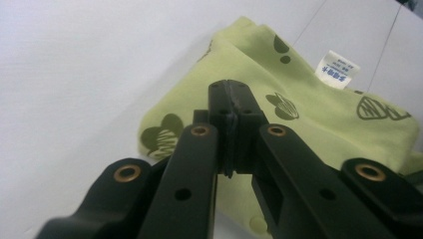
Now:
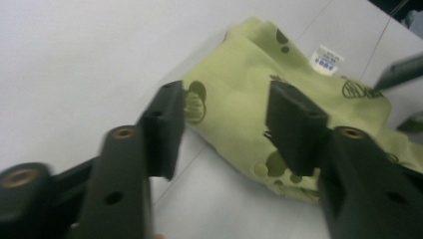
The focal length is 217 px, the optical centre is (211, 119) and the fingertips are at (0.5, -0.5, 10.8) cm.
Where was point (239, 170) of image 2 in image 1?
[237, 225]
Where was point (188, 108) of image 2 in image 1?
[161, 150]
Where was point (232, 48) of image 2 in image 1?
[218, 64]
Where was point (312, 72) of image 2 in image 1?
[319, 85]
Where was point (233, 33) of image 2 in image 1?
[220, 42]
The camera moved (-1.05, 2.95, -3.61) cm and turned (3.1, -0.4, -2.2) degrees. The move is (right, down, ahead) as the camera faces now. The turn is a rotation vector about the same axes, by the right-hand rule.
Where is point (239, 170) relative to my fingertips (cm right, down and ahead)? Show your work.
In image 1: (237, 225)
Lens distortion: small
Corrected for the turn = (237, 225) rotated by (-3.1, 0.4, 2.2) degrees = (235, 241)
Shift in y = 241 − 170 = 71 px
Pixels from centre = 241 − 119 = 122 px
Depth = (focal length × move down − pixels from centre × move ahead) / shift = (217 × 2.95 − 122 × (-3.61)) / 71 = (640.15 − (-440.42)) / 71 = 1080.57 / 71 = 15.2 cm
Right of the camera = (x − centre x) × depth / focal length = (239 − 211) × 15.2 / 217 = 2.0 cm
Down from the camera = (y − centre y) × depth / focal length = (170 − 119) × 15.2 / 217 = 3.6 cm
Offset = (right, down, depth) − fingertips = (2.0, 3.6, 15.2) − (0.5, -0.5, 10.8) = (1.5, 4.1, 4.4) cm
Between the fingers? no
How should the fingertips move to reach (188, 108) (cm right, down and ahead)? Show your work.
In image 1: (161, 150)
Lens distortion: small
Corrected for the turn = (161, 150) rotated by (-3.1, 0.4, 2.2) degrees = (161, 160)
Shift in y = 160 − 108 = 52 px
Pixels from centre = 160 − 119 = 41 px
Depth = (focal length × move down − pixels from centre × move ahead) / shift = (217 × 2.95 − 41 × (-3.61)) / 52 = (640.15 − (-148.01)) / 52 = 788.16 / 52 = 15.2 cm
Right of the camera = (x − centre x) × depth / focal length = (188 − 211) × 15.2 / 217 = -1.6 cm
Down from the camera = (y − centre y) × depth / focal length = (108 − 119) × 15.2 / 217 = -0.8 cm
Offset = (right, down, depth) − fingertips = (-1.6, -0.8, 15.2) − (0.5, -0.5, 10.8) = (-2.1, -0.3, 4.4) cm
Between the fingers? no
